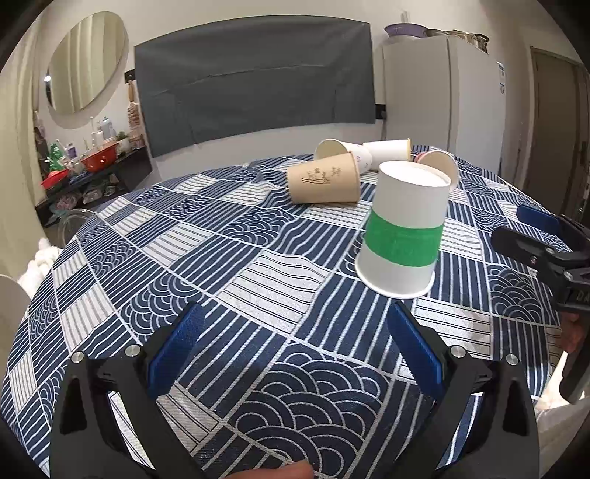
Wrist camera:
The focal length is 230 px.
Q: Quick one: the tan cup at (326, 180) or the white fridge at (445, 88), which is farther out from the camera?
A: The white fridge.
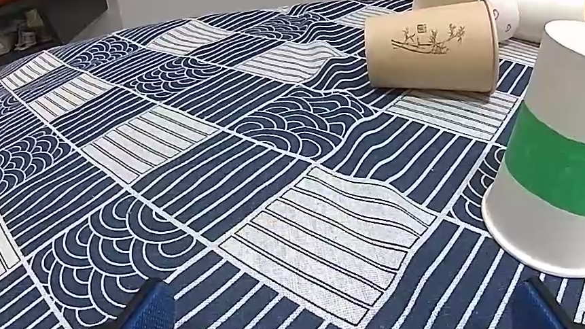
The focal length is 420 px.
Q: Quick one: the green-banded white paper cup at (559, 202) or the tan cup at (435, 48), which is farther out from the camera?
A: The tan cup.
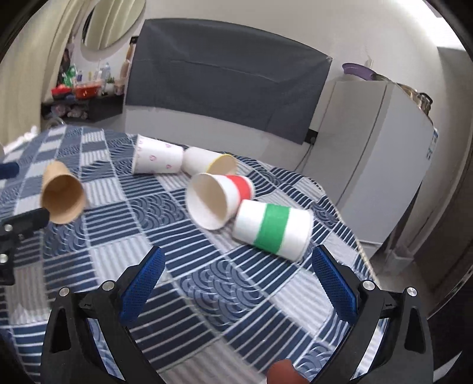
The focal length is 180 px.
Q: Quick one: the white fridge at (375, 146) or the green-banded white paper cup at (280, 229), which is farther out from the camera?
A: The white fridge.
